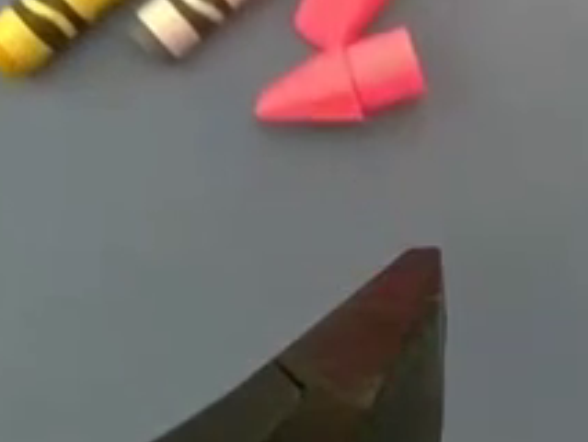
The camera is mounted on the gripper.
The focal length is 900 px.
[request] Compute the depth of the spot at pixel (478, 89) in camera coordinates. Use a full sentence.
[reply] In this image, the depth of the spot at pixel (478, 89) is roughly 14 centimeters.
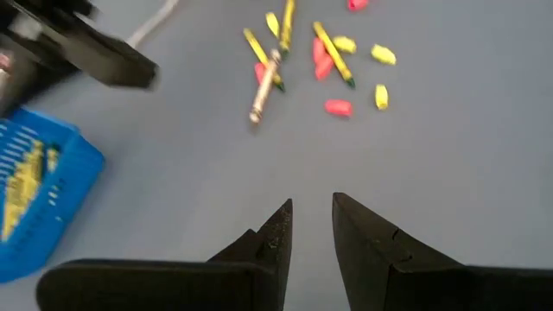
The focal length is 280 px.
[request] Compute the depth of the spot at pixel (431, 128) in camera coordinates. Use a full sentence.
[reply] In this image, the depth of the spot at pixel (431, 128) is roughly 27 centimeters.
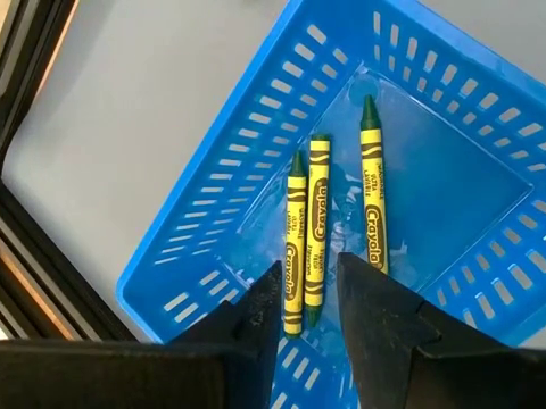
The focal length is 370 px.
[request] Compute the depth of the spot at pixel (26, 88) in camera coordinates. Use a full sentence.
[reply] In this image, the depth of the spot at pixel (26, 88) is roughly 22 centimeters.
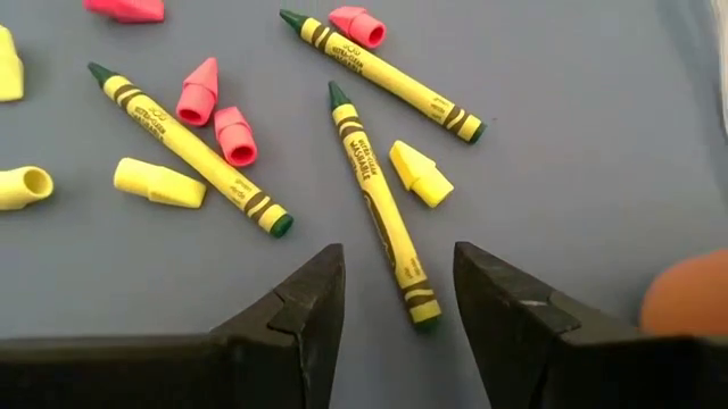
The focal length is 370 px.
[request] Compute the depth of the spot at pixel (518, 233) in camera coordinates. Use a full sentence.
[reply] In this image, the depth of the spot at pixel (518, 233) is roughly 13 centimeters.
